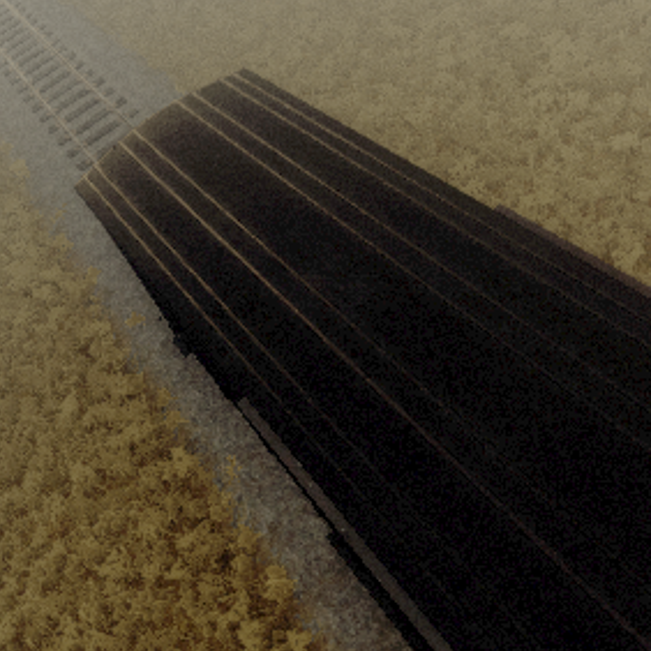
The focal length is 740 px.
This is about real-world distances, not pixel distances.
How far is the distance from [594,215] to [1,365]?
13.3 m

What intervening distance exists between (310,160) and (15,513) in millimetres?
9819

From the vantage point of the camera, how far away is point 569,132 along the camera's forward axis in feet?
53.8

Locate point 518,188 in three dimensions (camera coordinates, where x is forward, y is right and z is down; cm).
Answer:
(1602, 386, -290)

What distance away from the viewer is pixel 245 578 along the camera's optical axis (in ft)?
40.4

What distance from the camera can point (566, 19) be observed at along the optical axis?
748 inches

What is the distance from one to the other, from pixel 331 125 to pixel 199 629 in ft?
27.1

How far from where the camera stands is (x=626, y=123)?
53.4ft

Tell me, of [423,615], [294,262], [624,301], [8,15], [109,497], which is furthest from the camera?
[8,15]

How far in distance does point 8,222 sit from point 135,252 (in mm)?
12833

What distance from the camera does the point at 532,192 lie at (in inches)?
637

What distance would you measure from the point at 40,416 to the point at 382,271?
1046 cm

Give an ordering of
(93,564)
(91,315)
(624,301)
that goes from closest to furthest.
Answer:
1. (624,301)
2. (93,564)
3. (91,315)

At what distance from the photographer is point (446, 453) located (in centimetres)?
671

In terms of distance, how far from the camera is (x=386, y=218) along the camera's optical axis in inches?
343

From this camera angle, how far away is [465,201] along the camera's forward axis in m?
8.75

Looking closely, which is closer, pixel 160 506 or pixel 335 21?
pixel 160 506

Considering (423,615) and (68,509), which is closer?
(423,615)

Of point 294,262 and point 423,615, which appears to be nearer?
point 423,615

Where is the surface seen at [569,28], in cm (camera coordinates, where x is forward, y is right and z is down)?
(1922, 591, -745)

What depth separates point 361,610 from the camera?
11.3m

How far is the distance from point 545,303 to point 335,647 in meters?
6.39

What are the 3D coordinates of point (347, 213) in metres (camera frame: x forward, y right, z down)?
(8.88, 0.21, -1.35)
